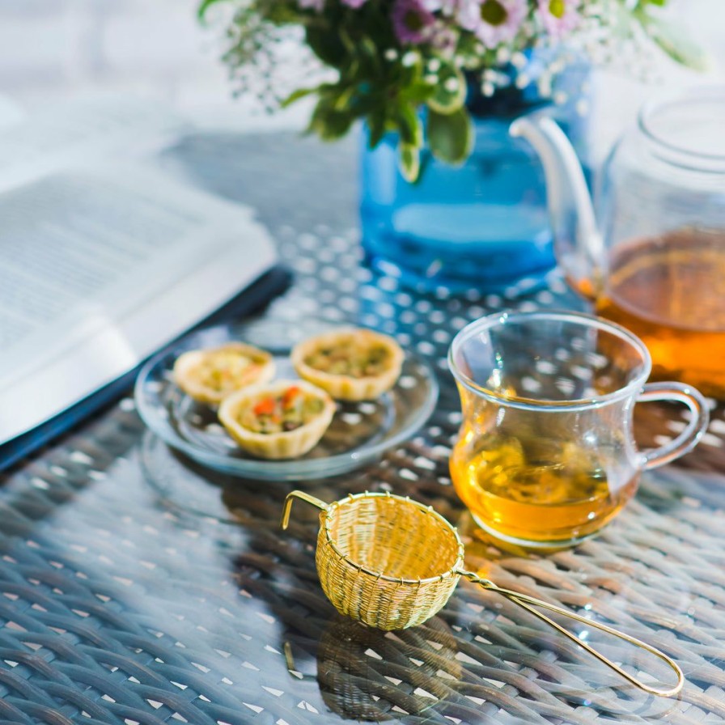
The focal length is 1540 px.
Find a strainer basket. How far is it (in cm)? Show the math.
Location: (414, 569)
Opposite edges: (281, 517), (683, 679)
Size in the image = sqrt((683 - 281)**2 + (679 - 517)**2) = 433 px
True size ~ 15.8 cm
Distance from the camera = focal length * true size / size in the image = 1540 * 15.8 / 433 = 56.2 cm
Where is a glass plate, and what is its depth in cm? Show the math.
Location: (333, 447)
Opposite edges: (137, 398), (426, 417)
Size in the image = sqrt((426 - 137)**2 + (417 - 398)**2) = 290 px
True size ~ 12.7 cm
Distance from the camera = focal length * true size / size in the image = 1540 * 12.7 / 290 = 67.4 cm
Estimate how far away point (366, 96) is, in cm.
67.5
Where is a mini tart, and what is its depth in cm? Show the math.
Location: (277, 417)
Opposite edges: (221, 421), (333, 413)
Size in the image = sqrt((333 - 221)**2 + (421 - 413)**2) = 112 px
True size ~ 4.8 cm
Distance from the camera = focal length * true size / size in the image = 1540 * 4.8 / 112 = 66.0 cm
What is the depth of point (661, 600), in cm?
58.1
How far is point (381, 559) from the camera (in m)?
0.576
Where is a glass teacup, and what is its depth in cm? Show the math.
Location: (555, 423)
Opposite edges: (526, 544), (582, 314)
Size in the image = sqrt((582 - 526)**2 + (544 - 314)**2) = 237 px
True size ~ 9.1 cm
Distance from the camera = focal length * true size / size in the image = 1540 * 9.1 / 237 = 59.1 cm
